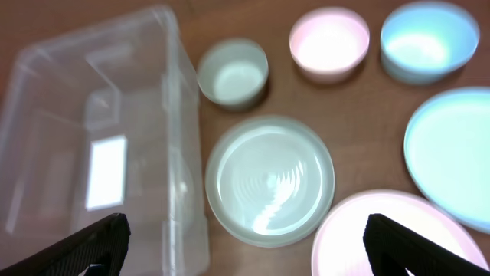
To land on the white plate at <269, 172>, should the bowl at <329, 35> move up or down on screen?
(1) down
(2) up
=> (1)
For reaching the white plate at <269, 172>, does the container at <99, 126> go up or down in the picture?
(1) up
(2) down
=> (2)
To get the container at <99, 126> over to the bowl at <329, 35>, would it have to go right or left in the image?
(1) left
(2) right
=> (2)
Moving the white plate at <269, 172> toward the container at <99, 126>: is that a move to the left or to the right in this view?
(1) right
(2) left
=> (2)
